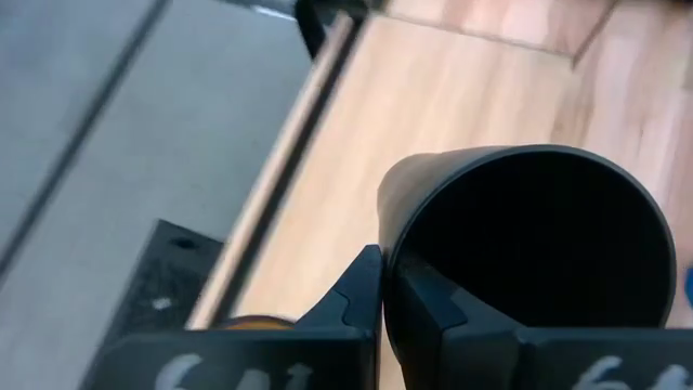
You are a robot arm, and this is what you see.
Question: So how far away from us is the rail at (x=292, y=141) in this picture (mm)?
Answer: The rail at (x=292, y=141) sits about 371 millimetres away.

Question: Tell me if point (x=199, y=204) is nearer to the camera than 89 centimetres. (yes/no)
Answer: no

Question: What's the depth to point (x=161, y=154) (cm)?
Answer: Roughly 135.0 centimetres from the viewpoint.

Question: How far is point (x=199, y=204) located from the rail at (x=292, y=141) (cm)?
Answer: Roughly 103.2 centimetres.

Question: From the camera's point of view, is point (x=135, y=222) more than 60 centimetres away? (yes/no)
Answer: yes

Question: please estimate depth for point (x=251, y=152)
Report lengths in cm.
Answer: Roughly 128.9 centimetres.

